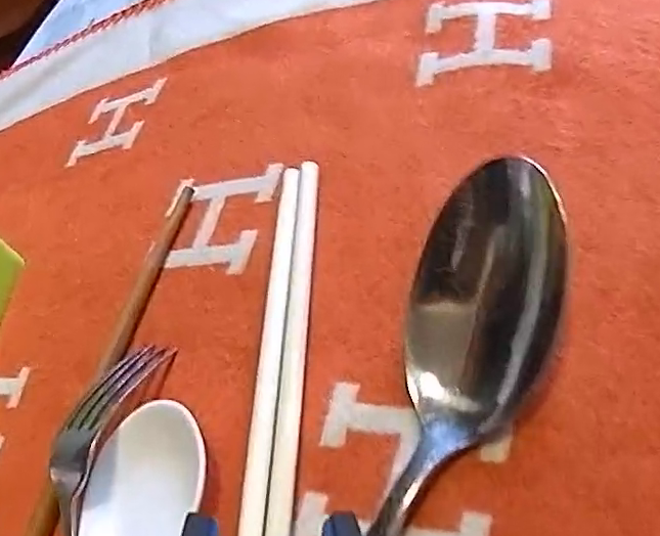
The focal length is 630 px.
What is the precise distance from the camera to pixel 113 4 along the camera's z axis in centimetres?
39.7

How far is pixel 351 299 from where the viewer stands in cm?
16.7

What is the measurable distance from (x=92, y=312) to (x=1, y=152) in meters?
0.187

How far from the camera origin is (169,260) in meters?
0.209

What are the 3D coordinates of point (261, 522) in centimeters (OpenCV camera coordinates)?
(-1.5, 5.8, 13.4)

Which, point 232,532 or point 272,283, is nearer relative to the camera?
point 232,532

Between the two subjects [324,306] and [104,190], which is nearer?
[324,306]

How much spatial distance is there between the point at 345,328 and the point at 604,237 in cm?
7.1

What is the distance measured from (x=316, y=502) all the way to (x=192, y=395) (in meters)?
0.053

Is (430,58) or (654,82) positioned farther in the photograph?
(430,58)

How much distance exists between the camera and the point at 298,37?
249 millimetres

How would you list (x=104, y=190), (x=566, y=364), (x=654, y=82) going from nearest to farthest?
(x=566, y=364), (x=654, y=82), (x=104, y=190)

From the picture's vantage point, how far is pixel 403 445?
0.455ft

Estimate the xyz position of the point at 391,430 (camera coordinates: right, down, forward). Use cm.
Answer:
(1.5, 3.7, 14.2)

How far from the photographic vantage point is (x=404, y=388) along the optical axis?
0.481 feet

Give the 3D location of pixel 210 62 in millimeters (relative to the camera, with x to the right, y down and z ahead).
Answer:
(-52, -94, 270)

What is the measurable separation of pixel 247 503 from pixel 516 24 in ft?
0.572

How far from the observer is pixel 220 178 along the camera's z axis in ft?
0.722

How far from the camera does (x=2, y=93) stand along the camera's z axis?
396 millimetres

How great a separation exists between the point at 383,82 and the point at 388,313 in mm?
91

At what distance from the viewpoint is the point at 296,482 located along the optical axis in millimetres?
143

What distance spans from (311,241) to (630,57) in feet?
0.379

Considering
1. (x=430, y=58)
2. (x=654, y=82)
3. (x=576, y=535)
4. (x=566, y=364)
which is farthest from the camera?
(x=430, y=58)
